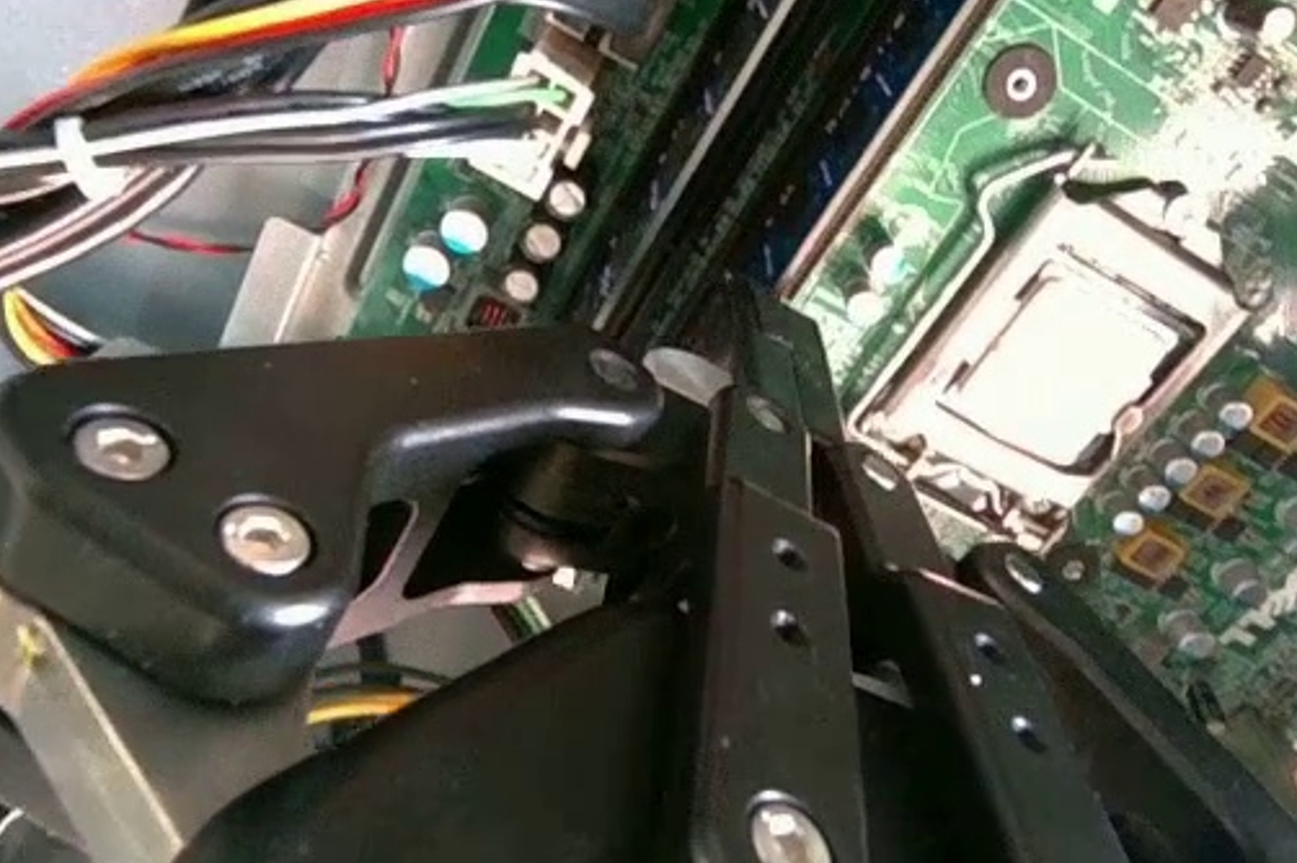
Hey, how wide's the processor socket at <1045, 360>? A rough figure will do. ~6 cm
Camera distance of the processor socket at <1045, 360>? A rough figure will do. ~19 cm
